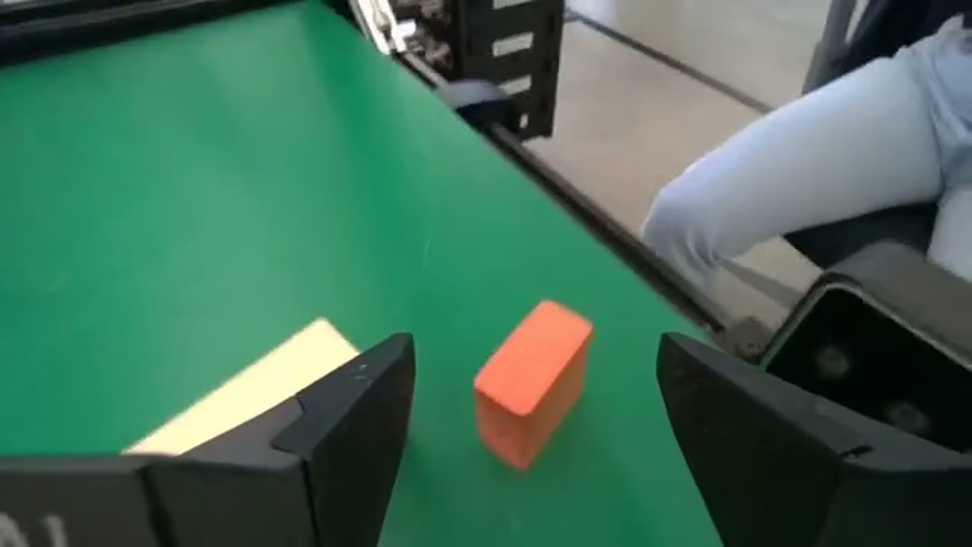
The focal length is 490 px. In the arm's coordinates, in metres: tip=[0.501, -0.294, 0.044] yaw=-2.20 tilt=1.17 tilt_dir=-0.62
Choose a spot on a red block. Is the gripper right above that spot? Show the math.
Red block: pixel (532, 379)
Spot straight below the gripper: (535, 371)
Offset right in the image ≈ -0.001 m
Offset up in the image ≈ -0.002 m
Image right, in the arm's axes = (cos(yaw), sin(yaw)) = (cos(-2.20), sin(-2.20)) = (-0.589, -0.808)
Image up, in the arm's axes = (-sin(yaw), cos(yaw)) = (0.808, -0.589)
Move = offset right · image right + offset up · image up = -0.001 · (-0.589, -0.808) + (-0.002) · (0.808, -0.589) = (-0.001, 0.002) m
New position = tip + move = (0.501, -0.294) + (-0.001, 0.002) = (0.500, -0.292) m
Length of the move = √((-0.001)² + 0.002²) = 0.002 m
Lined up (within 0.02 m)? 0.002 < 0.02, so yes
